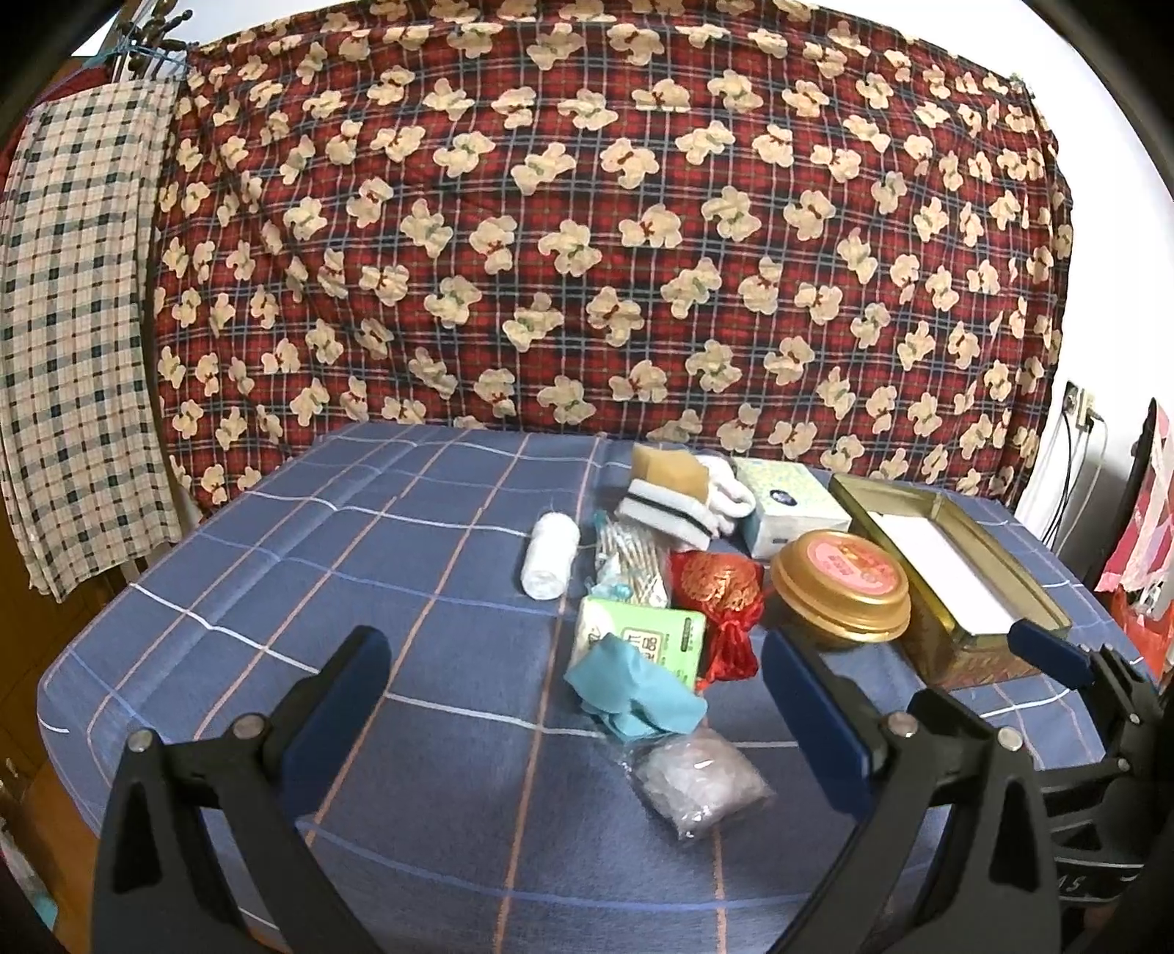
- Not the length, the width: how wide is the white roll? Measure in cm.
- 3.3cm
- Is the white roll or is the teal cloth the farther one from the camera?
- the white roll
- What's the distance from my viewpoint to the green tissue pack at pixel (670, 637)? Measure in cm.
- 22.5cm
